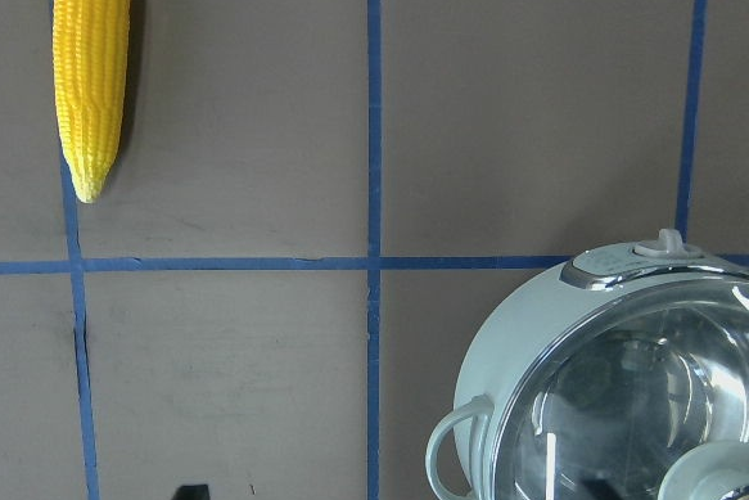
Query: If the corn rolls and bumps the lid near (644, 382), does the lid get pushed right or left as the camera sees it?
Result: right
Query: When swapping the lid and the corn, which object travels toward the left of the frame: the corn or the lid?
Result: the lid
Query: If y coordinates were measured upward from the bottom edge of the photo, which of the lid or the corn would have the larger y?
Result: the corn
